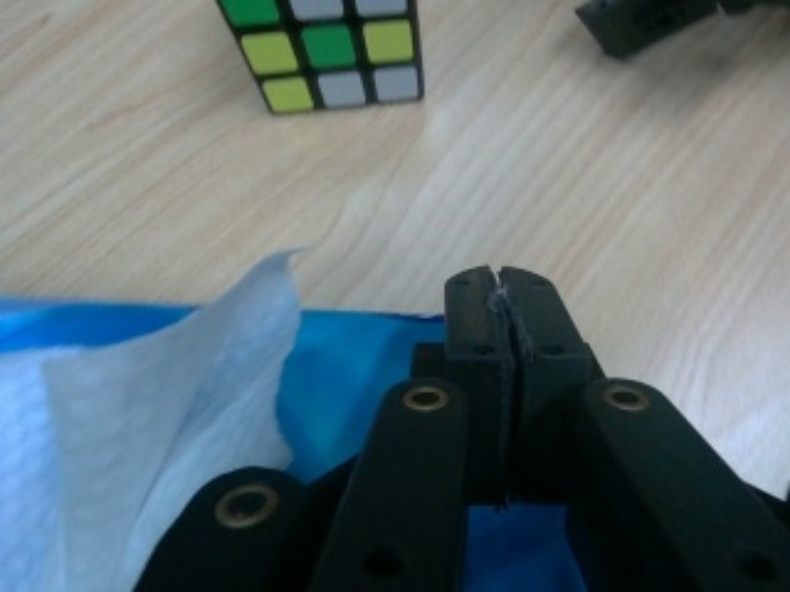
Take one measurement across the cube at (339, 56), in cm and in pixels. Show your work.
Actual size ≈ 5.4 cm
Edges: (245, 56), (420, 56)
Apparent size = 420 − 245 = 175 px
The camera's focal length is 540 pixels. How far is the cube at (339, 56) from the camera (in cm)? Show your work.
Depth = focal length × actual size / apparent size = 540 × 5.4 / 175 = 16.7 cm
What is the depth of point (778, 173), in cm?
17.6
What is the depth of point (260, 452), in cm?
13.9
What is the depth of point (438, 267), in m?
0.17
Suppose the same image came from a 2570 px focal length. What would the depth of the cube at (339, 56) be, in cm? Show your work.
Depth = focal length × actual size / apparent size = 2570 × 5.4 / 175 = 79.3 cm
